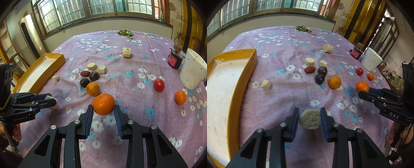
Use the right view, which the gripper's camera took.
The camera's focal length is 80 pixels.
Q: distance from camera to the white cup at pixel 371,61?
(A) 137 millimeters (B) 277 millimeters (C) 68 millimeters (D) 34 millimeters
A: (B) 277 millimeters
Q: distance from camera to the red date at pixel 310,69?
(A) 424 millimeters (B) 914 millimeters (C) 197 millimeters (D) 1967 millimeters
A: (C) 197 millimeters
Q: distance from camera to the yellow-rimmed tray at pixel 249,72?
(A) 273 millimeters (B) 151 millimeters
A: (B) 151 millimeters
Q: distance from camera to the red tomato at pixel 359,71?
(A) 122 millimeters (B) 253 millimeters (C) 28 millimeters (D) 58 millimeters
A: (B) 253 millimeters
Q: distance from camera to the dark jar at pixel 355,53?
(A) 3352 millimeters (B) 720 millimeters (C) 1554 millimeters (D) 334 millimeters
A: (D) 334 millimeters
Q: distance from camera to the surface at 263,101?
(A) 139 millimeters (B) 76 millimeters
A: (A) 139 millimeters
